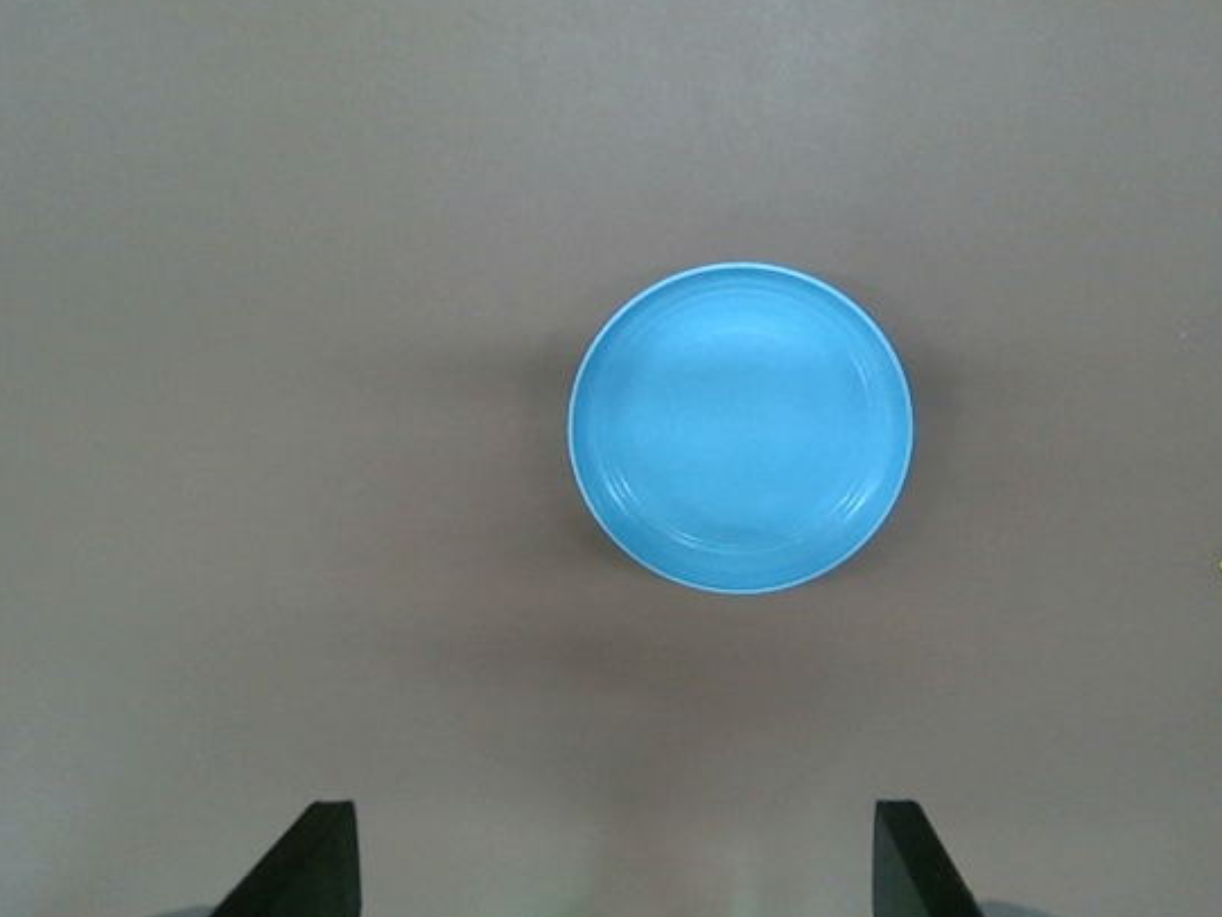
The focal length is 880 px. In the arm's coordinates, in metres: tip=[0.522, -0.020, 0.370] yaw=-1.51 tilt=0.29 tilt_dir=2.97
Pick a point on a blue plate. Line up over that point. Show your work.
Blue plate: pixel (737, 428)
Where the gripper would land: (697, 362)
Gap right in the image ≈ 0.023 m
Gap up in the image ≈ -0.039 m
Image right, in the arm's axes = (cos(yaw), sin(yaw)) = (cos(-1.51), sin(-1.51)) = (0.061, -0.998)
Image up, in the arm's axes = (-sin(yaw), cos(yaw)) = (0.998, 0.061)
Move = gap right × image right + gap up × image up = 0.023 × (0.061, -0.998) + (-0.039) × (0.998, 0.061) = (-0.038, -0.025) m
Goal = tip + move = (0.522, -0.020) + (-0.038, -0.025) = (0.484, -0.045) m
Length of the move = √((-0.038)² + (-0.025)²) = 0.045 m
Already lined up (within 0.02 m)? 0.045 ≥ 0.02, so no
